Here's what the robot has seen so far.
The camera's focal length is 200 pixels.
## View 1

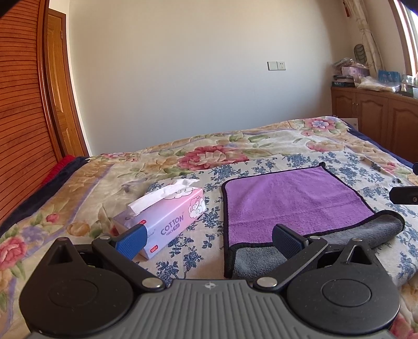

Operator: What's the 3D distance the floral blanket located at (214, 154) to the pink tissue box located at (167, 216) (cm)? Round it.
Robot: Around 47 centimeters
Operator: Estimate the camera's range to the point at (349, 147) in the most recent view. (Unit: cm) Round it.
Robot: Around 57 centimeters
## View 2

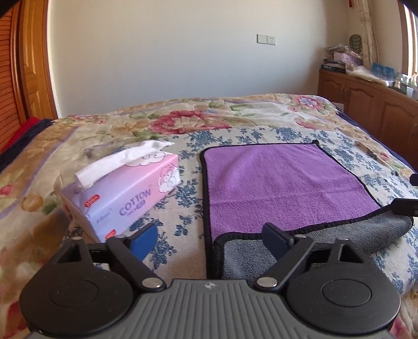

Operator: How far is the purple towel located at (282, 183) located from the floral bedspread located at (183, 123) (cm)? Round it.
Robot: Around 41 centimeters
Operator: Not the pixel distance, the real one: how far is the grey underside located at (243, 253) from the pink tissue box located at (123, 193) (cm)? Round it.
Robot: Around 13 centimeters
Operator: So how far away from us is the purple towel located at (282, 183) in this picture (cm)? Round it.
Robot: Around 27 centimeters
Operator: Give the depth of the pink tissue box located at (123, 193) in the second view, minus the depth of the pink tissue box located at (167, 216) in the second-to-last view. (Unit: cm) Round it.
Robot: -9 centimeters
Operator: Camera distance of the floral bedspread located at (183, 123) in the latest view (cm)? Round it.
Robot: Around 59 centimeters
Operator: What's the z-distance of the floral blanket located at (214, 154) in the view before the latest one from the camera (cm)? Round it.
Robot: Around 71 centimeters
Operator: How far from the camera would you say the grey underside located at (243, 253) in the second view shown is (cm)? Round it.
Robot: Around 16 centimeters
